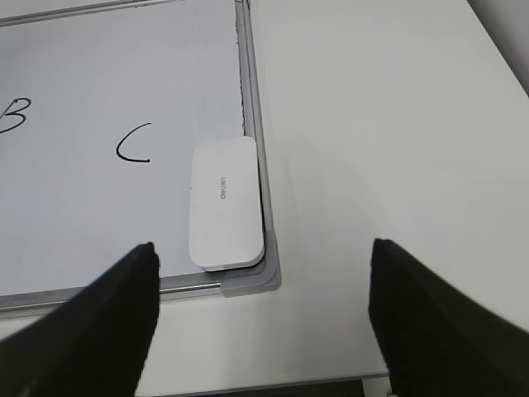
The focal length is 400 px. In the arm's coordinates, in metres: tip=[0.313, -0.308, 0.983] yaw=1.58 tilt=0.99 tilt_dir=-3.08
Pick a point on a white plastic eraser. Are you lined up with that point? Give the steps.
White plastic eraser: pixel (226, 240)
Going straight down, the gripper lands at: (281, 372)
Error right in the image ~ -0.039 m
Error up in the image ~ 0.092 m
Image right, in the arm's axes = (cos(yaw), sin(yaw)) = (cos(1.58), sin(1.58)) = (-0.009, 1.000)
Image up, in the arm's axes = (-sin(yaw), cos(yaw)) = (-1.000, -0.009)
Move = error right * image right + error up * image up = -0.039 * (-0.009, 1.000) + 0.092 * (-1.000, -0.009) = (-0.092, -0.040) m
New position = tip + move = (0.313, -0.308) + (-0.092, -0.040) = (0.221, -0.348) m
Distance to move = sqrt((-0.092)**2 + (-0.040)**2) = 0.100 m
Lined up (within 0.02 m)? 0.100 >= 0.02, so no
